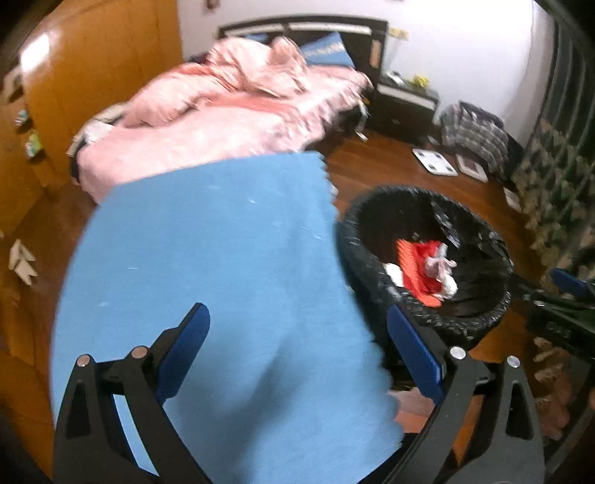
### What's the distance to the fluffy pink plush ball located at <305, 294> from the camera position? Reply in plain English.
I don't see a fluffy pink plush ball.

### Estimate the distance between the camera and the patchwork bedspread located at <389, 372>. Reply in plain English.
This photo doesn't show any patchwork bedspread.

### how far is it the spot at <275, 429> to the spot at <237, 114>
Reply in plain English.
Straight-line distance, the spot at <275, 429> to the spot at <237, 114>: 102.2 cm.

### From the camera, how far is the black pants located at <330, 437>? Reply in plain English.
The camera can't see the black pants from here.

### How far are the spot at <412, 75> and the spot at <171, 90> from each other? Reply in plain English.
A straight line from the spot at <412, 75> to the spot at <171, 90> would be 187.4 cm long.

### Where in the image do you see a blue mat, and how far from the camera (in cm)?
<208, 261>, 33.2 cm

